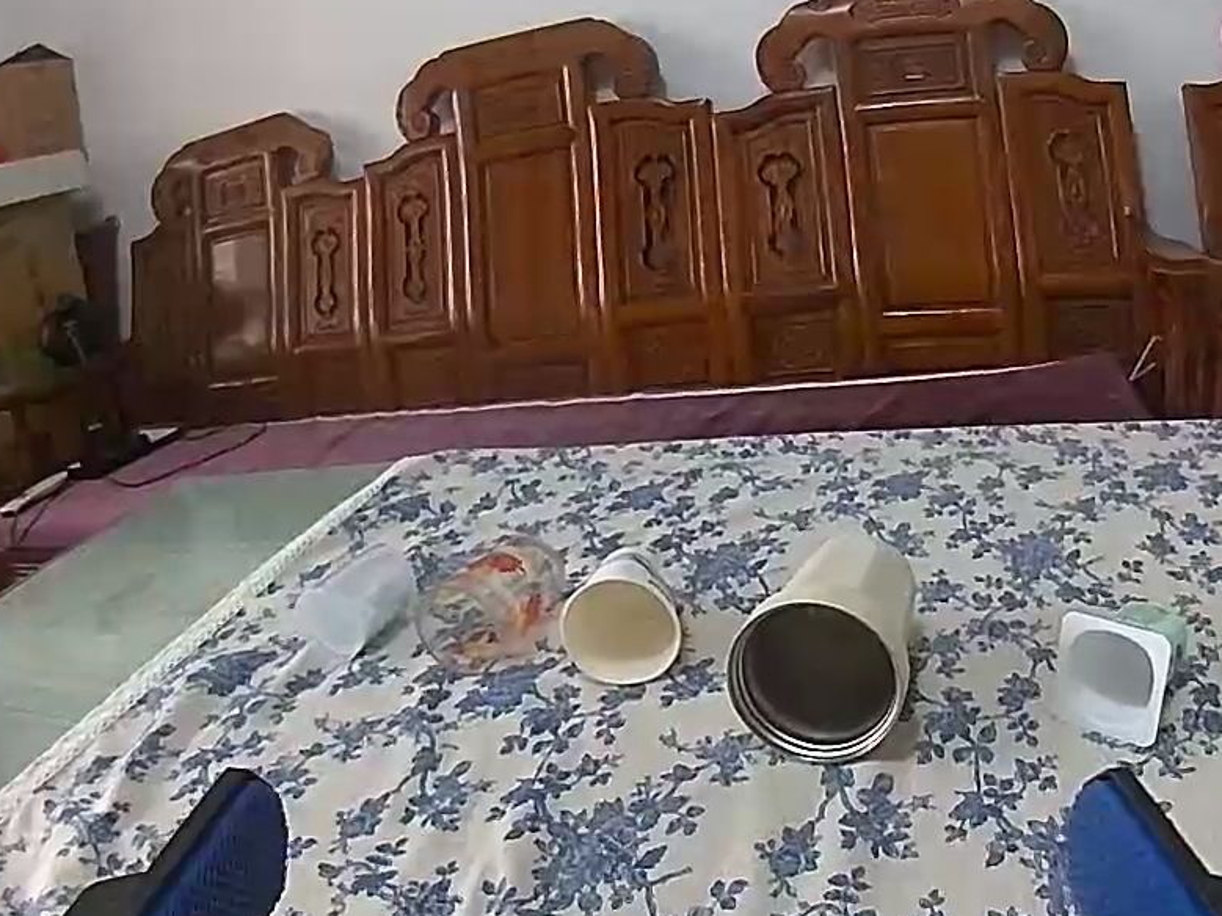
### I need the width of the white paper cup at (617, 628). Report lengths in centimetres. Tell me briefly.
Close to 7 centimeters.

